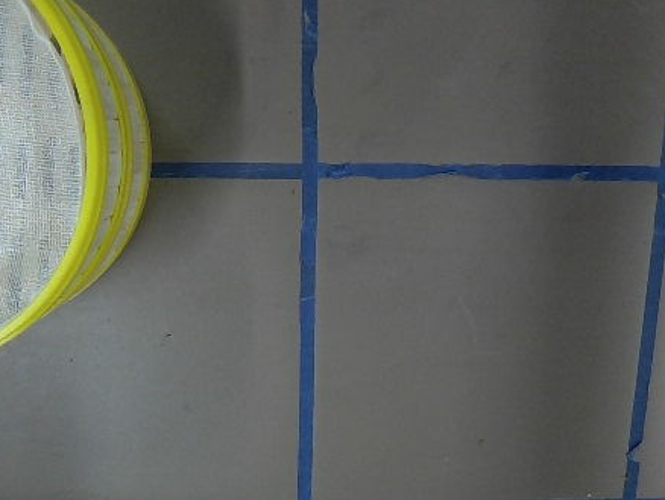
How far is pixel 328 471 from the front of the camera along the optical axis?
488mm

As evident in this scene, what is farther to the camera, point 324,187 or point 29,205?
point 324,187

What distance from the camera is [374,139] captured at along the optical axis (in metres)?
0.459

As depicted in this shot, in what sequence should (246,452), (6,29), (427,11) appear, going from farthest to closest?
1. (246,452)
2. (427,11)
3. (6,29)

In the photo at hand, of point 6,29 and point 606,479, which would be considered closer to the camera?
point 6,29

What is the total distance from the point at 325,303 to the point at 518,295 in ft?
0.430

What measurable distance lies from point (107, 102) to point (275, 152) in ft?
0.420

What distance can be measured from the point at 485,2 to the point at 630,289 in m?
0.214

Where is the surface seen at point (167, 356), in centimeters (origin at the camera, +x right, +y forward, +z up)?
(-11.1, 46.8, -7.1)

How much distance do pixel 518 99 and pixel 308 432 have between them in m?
0.261

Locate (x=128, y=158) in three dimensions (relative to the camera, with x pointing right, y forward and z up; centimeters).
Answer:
(-11.1, 38.5, 5.0)

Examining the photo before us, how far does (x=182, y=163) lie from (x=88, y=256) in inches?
5.03

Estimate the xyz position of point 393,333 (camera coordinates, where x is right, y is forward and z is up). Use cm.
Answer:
(4.2, 47.9, -5.7)

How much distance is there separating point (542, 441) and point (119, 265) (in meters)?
0.317

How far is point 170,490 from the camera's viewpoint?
0.481 m

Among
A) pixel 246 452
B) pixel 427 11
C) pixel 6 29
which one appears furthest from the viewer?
pixel 246 452

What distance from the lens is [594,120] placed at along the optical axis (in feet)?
1.541

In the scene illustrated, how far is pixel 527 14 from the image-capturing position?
45.7 cm

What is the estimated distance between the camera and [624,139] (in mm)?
473

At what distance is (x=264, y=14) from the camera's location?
17.46 inches

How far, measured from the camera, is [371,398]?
484 mm

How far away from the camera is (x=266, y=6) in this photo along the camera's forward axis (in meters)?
0.443

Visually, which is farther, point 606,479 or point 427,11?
point 606,479
